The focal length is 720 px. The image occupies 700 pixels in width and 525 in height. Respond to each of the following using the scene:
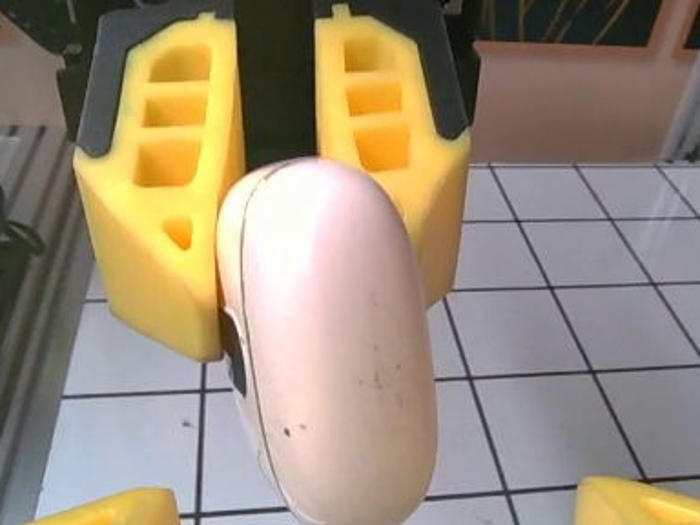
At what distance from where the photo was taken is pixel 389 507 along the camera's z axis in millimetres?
91

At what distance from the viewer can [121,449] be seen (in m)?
0.48

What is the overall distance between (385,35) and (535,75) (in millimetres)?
734

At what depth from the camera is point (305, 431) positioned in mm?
87

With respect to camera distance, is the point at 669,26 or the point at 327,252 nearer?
the point at 327,252

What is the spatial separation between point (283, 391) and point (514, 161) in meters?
0.76

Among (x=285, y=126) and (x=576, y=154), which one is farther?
(x=576, y=154)

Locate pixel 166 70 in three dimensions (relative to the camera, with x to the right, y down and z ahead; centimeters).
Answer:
(-3.4, -3.6, 13.4)

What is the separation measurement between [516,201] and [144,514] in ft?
2.29

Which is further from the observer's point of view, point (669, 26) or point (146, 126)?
point (669, 26)

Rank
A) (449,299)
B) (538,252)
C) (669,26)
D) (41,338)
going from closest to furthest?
(41,338)
(449,299)
(538,252)
(669,26)

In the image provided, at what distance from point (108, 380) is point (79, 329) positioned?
0.199ft

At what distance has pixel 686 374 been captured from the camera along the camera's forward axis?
1.872 feet

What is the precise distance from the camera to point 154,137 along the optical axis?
0.12 m

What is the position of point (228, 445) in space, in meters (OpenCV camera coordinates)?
(-0.082, 0.124, 0.489)

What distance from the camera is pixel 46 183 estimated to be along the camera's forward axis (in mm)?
710

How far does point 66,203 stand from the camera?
0.69m

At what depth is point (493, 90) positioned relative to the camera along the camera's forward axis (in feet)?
2.73

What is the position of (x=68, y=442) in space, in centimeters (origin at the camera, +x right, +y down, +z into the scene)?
(-18.8, 12.0, 48.2)

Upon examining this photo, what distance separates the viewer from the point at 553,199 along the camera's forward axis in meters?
0.75

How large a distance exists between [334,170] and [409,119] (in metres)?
0.04

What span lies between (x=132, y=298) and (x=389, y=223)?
51 millimetres

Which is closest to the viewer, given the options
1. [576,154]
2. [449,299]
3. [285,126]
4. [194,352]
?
[194,352]
